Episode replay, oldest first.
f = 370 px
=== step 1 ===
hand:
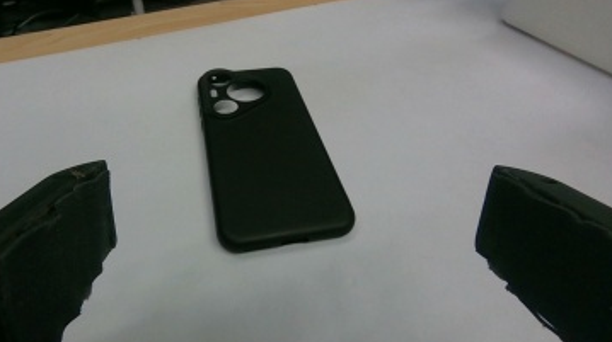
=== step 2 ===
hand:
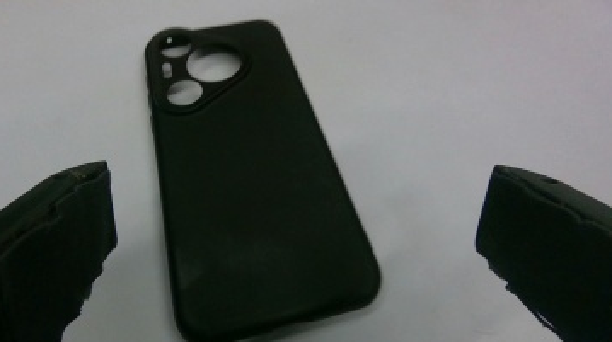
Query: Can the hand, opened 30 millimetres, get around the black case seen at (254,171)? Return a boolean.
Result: False
